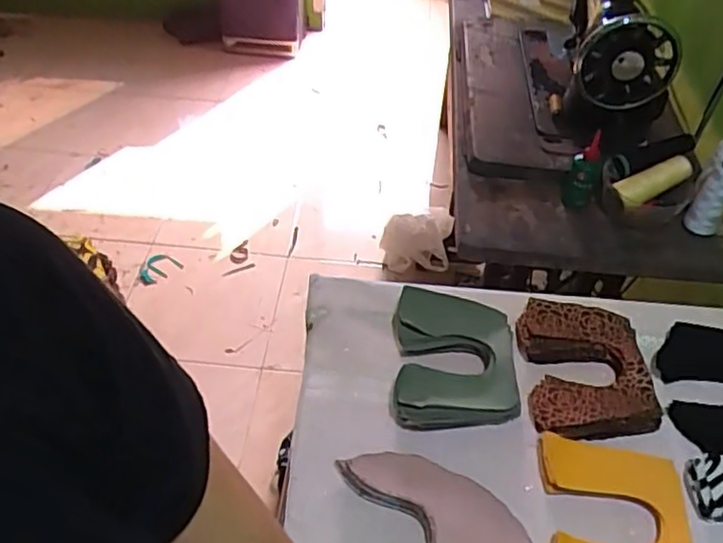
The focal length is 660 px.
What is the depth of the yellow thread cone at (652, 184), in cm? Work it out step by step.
Edge pixels: (619, 198), (692, 165)
True size ≈ 11.0 cm
Apparent size = √((692 − 619)² + (198 − 165)²) = 80 px
Depth = focal length × true size / apparent size = 660 × 11.0 / 80 = 90.8 cm
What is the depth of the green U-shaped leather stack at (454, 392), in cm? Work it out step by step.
Edge pixels: (419, 287), (419, 430)
True size ≈ 15.7 cm
Apparent size = 430 − 287 = 143 px
Depth = focal length × true size / apparent size = 660 × 15.7 / 143 = 72.5 cm
